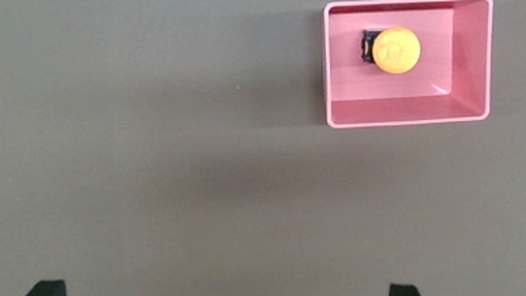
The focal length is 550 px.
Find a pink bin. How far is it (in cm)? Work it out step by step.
Location: (449, 86)
Endpoints: (325, 65), (490, 58)
Size in pixels = √((490 − 325)² + (65 − 58)²) = 165 px
Physical size ≈ 15.0 cm
Distance = focal length × physical size ÷ size in pixels = 550 × 15.0 ÷ 165 = 50.0 cm
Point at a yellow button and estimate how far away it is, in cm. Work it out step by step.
Location: (395, 48)
Endpoints: (372, 50), (419, 50)
Size in pixels = 419 − 372 = 47 px
Physical size ≈ 3.8 cm
Distance = focal length × physical size ÷ size in pixels = 550 × 3.8 ÷ 47 = 44.5 cm
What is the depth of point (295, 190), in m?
0.56
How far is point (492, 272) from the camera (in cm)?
58.3
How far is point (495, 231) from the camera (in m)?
0.57
